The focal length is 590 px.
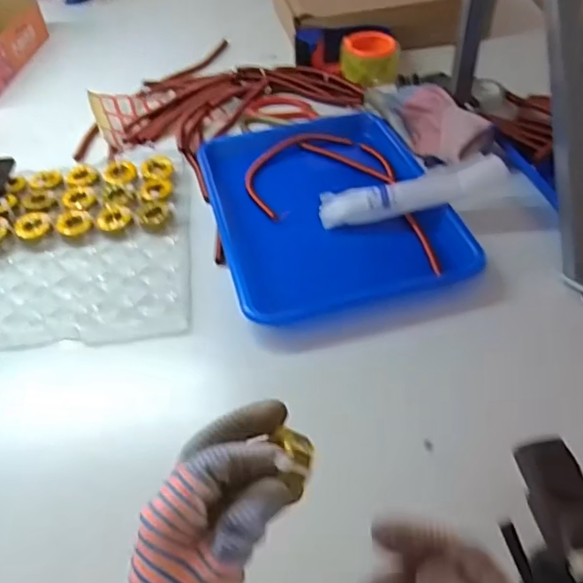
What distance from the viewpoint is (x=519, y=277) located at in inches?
23.09

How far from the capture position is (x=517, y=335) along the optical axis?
1.891ft

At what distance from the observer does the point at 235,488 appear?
309mm

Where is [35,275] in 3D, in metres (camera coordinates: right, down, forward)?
(-0.276, -0.018, 0.634)

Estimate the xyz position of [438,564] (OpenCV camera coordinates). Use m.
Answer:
(0.068, 0.127, 0.273)

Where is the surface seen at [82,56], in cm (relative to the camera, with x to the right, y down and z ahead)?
(-36.9, -41.4, 103.6)

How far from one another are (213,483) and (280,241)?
373 mm

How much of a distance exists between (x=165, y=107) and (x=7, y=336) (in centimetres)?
43.3

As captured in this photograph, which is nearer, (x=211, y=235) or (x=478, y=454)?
(x=478, y=454)

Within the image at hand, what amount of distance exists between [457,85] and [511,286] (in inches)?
12.23

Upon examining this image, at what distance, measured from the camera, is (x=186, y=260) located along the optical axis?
638mm

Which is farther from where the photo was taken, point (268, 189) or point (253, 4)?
point (253, 4)

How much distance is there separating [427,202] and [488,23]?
48.6 centimetres

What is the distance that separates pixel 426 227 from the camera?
0.632m

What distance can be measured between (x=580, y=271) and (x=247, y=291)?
0.325 m

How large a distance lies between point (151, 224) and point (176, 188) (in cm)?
7.9

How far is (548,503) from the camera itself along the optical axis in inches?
14.55

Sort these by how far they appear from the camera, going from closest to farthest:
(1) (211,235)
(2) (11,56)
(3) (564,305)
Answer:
(3) (564,305) → (1) (211,235) → (2) (11,56)

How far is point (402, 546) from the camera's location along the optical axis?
0.286 m

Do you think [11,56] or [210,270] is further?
[11,56]

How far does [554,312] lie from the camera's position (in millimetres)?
573

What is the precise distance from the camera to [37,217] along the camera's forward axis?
0.675 metres

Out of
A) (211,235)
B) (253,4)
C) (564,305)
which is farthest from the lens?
(253,4)
